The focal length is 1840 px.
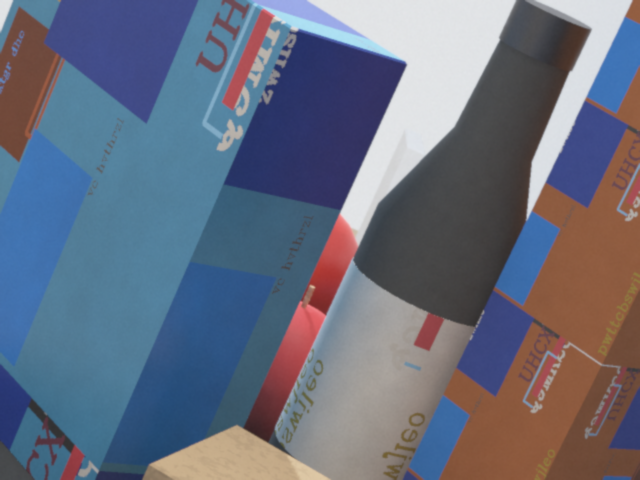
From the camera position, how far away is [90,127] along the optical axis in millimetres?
685

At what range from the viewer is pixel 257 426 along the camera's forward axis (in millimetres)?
789

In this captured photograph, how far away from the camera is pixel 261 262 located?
25.64 inches

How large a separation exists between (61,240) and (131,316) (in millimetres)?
55

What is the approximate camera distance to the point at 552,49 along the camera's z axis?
0.663m

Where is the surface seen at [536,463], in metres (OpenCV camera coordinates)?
(0.077, 0.079, 0.651)

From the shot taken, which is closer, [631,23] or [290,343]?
[631,23]

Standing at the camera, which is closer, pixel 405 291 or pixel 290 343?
pixel 405 291

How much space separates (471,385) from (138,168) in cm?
14.5

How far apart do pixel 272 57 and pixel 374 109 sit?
51mm

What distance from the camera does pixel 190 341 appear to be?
64.8cm

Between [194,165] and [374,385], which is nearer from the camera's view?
[194,165]

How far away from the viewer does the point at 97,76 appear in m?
0.687

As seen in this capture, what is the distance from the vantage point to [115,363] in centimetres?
65.3

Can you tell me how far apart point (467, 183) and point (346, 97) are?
6.1cm

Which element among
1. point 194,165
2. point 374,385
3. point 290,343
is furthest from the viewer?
point 290,343

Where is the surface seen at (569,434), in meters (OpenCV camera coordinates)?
(0.088, 0.068, 0.645)

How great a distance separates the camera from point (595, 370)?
639 mm

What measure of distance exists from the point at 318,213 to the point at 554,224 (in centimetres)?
8.5

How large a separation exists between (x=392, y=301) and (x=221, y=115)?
3.91 inches

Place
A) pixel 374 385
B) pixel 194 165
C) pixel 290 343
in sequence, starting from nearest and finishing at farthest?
pixel 194 165
pixel 374 385
pixel 290 343

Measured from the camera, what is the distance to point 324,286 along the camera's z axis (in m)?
0.941

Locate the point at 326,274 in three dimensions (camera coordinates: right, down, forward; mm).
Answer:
(3, 18, 939)
